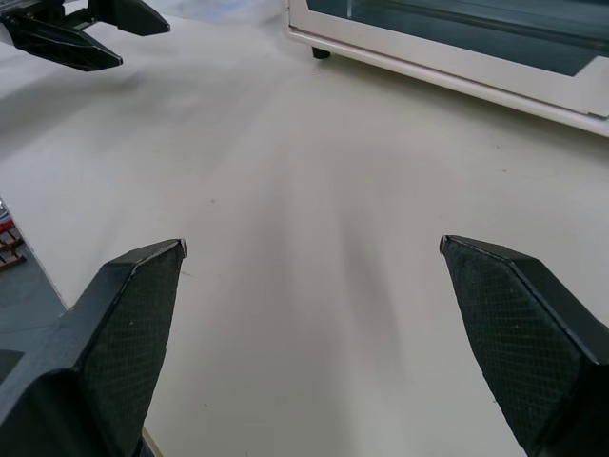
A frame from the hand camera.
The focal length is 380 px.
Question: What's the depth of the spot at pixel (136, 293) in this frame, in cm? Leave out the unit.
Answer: 7.2

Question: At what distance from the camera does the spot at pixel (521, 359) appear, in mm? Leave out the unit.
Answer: 68

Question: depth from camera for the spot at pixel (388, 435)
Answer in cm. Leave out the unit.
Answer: 13.4

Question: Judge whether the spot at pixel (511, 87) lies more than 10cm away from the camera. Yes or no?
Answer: yes

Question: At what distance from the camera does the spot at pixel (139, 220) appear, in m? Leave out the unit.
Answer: 0.218

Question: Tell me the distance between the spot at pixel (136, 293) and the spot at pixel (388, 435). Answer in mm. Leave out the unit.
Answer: 109

